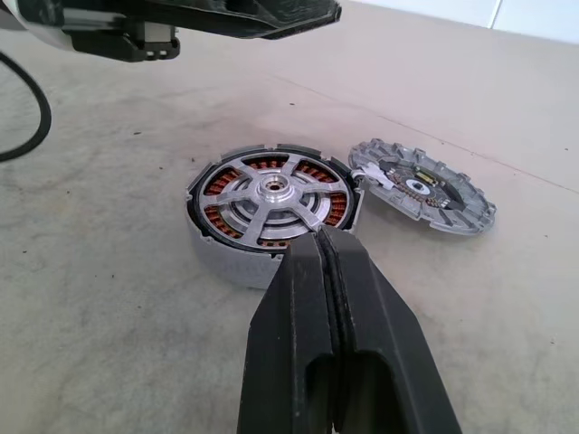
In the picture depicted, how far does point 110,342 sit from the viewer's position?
6.14 inches

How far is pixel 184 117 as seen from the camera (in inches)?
11.85

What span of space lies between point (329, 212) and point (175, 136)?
159mm

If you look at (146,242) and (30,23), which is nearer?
(30,23)

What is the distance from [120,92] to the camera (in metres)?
0.342

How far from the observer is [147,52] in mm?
151

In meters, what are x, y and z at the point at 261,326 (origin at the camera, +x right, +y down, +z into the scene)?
(-0.005, 0.020, 0.065)

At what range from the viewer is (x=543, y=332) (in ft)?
0.506

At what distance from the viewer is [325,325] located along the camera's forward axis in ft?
0.199

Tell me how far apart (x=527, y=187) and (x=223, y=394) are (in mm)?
213

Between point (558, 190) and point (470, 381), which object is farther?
point (558, 190)

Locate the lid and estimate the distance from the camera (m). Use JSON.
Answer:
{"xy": [423, 186], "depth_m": 0.216}

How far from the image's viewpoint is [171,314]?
16.6 cm

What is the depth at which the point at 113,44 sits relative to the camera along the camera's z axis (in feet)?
0.470

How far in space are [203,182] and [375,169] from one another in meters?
0.102

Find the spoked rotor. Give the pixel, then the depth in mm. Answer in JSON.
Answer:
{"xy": [272, 193], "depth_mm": 179}

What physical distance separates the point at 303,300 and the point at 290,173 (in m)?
0.142

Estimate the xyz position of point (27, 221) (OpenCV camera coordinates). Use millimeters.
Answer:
(-156, 3, 214)

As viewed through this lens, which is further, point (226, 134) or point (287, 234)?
point (226, 134)

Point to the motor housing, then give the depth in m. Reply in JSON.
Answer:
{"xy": [221, 257], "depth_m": 0.166}
